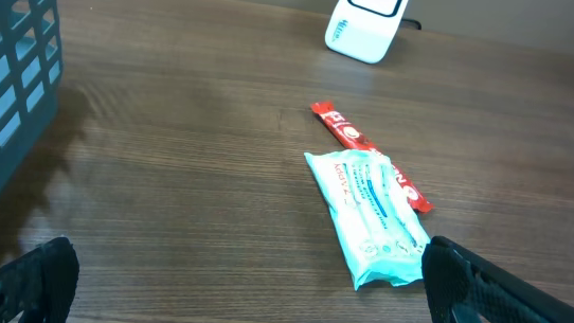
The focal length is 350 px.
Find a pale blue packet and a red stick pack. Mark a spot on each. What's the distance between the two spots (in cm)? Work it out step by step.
Pale blue packet: pixel (383, 238), depth ≈ 25.3 cm
Red stick pack: pixel (353, 139), depth ≈ 35.0 cm
Gap in the image plane ≈ 7.2 cm
Depth gap = 35.0 − 25.3 = 9.7 cm
Straight-line distance = √(gap in the image plane² + depth gap²) = √(7.2² + 9.7²) = 12.1 cm
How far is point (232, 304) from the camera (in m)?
0.225
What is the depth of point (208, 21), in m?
0.506
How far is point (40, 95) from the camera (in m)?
0.267
